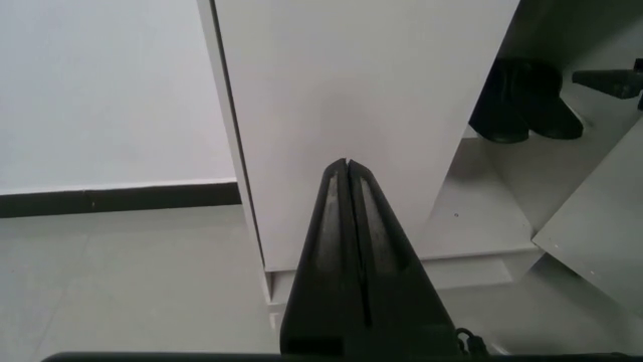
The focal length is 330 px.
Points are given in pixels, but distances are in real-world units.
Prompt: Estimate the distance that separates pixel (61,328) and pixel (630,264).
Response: 84.9 cm

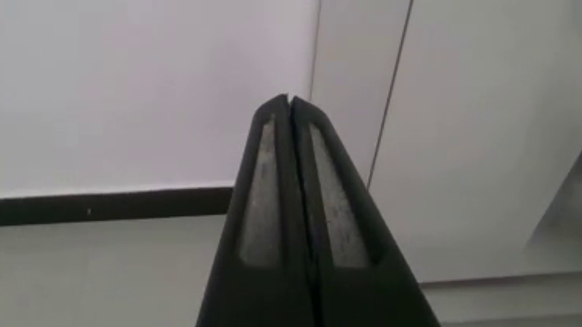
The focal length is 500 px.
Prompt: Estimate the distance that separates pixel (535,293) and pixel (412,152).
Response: 50.4 cm

